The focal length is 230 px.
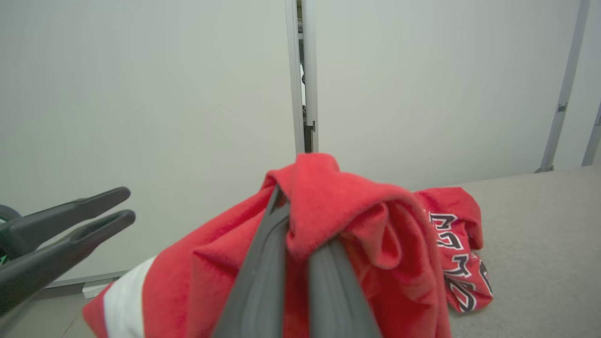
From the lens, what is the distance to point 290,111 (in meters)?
0.697

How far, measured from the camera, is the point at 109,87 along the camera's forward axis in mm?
577

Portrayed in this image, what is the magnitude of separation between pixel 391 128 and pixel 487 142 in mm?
438

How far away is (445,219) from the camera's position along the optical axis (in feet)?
0.859

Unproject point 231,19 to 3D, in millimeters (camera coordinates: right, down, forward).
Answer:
(-172, -384, 586)

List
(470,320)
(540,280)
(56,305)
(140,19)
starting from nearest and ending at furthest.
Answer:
(470,320)
(540,280)
(140,19)
(56,305)

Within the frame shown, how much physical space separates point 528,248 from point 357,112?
53.3 cm

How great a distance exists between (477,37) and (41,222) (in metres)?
1.059

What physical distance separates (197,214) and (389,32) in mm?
815

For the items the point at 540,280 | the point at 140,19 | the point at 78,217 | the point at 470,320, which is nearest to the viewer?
the point at 78,217

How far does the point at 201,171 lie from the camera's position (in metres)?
0.698

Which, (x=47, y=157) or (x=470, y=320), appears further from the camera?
(x=47, y=157)

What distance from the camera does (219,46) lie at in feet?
1.972

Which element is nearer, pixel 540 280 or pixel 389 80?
pixel 540 280

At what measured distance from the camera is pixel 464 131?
0.840m

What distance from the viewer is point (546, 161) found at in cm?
98.5

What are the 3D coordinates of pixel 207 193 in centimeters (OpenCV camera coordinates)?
(-28.4, 8.0, 72.5)

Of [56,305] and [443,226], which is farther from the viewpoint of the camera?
[56,305]

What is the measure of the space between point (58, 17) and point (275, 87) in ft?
1.778

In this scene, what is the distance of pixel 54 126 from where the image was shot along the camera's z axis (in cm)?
57.7

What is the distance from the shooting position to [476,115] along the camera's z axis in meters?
0.827

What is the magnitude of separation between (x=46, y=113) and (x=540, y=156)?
177.6cm

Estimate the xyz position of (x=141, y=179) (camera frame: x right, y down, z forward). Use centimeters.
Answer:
(-46.0, 3.3, 66.8)
